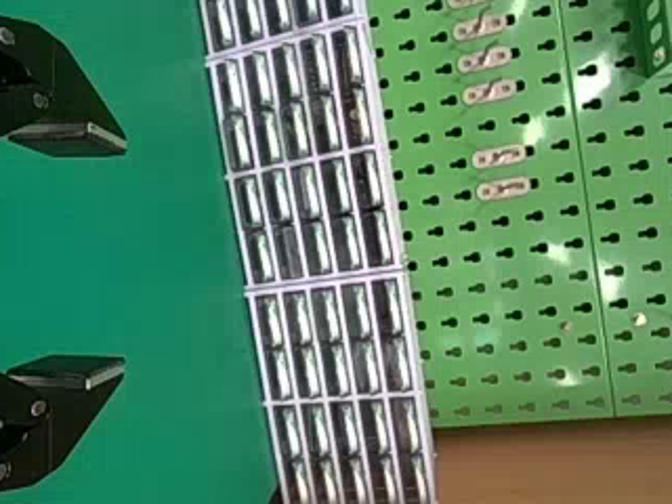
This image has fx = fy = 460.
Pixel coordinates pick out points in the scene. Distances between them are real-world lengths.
Query: Measure the straight-line distance from point <13, 355> to point <261, 127>. Answer in a sentence.
Result: The estimated distance from point <261, 127> to point <13, 355> is 42.2 cm.
Query: Along the viewing direction, how far away is point <261, 127>? Answer in a sentence.
Result: From the viewpoint of this photo, point <261, 127> is 62.1 cm away.
Query: What distance is point <654, 379> from the camera at? Answer in a sentence.
Result: From the viewpoint of this photo, point <654, 379> is 68.7 cm away.
Query: Of point <13, 355> and point <288, 274>, which has the smaller depth? Answer in a sentence.
Result: Of point <13, 355> and point <288, 274>, the camera is closer to point <13, 355>.
